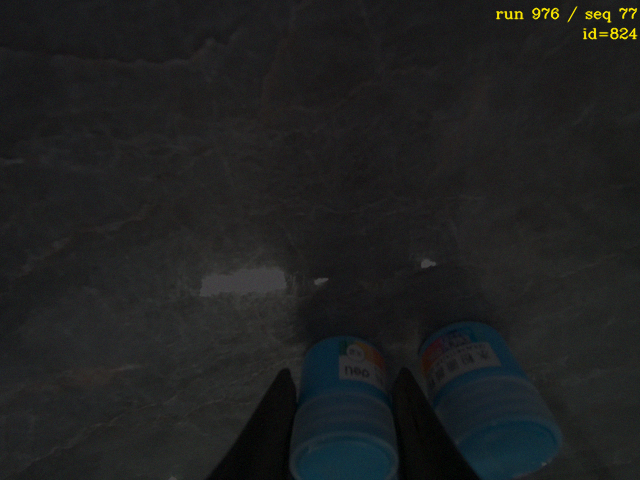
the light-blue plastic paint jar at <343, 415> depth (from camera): 7.5 centimeters
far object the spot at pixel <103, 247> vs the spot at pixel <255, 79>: the spot at pixel <103, 247>
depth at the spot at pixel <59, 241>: 9.4 centimeters
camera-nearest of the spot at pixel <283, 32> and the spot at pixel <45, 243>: the spot at pixel <283, 32>
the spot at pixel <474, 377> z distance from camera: 8.1 centimeters
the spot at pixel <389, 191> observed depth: 7.9 centimeters
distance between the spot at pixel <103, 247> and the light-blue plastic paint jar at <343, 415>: 9.0 centimeters
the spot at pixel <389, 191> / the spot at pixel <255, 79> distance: 4.6 centimeters
